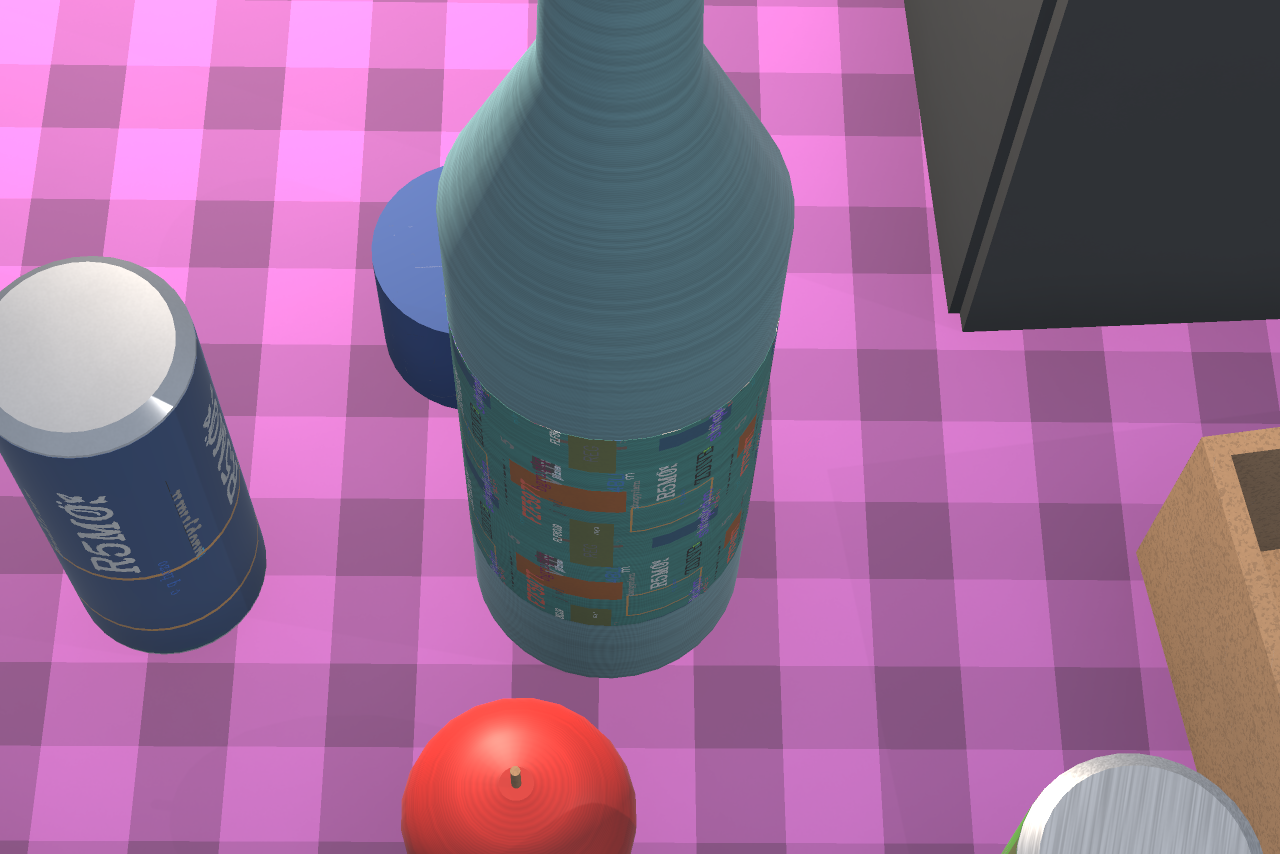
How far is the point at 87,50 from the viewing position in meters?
0.700

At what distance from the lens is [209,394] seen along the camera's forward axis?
0.522m

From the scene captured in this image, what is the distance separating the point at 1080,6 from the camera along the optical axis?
0.519 meters

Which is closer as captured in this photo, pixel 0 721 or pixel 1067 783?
pixel 1067 783

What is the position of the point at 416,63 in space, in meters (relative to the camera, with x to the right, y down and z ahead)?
(-0.072, -0.118, 0.701)

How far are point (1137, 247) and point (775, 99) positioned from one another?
5.36 inches

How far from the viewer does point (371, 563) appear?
622 mm

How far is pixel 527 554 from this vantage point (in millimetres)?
545

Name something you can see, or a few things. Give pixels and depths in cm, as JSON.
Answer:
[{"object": "can", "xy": [127, 453], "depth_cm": 49.7}]

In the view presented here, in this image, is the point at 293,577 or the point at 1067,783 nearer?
the point at 1067,783

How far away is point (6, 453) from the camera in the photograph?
50.5cm

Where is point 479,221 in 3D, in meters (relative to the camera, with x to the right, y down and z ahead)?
(-0.032, -0.042, 0.438)

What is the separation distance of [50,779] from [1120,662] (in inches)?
11.78

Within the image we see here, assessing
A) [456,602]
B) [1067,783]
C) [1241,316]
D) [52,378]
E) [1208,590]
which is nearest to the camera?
[1067,783]

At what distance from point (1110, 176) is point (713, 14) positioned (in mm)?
176

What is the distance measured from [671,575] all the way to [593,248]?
5.78 inches

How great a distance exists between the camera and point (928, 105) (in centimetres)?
68.1

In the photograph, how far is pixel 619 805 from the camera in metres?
0.546
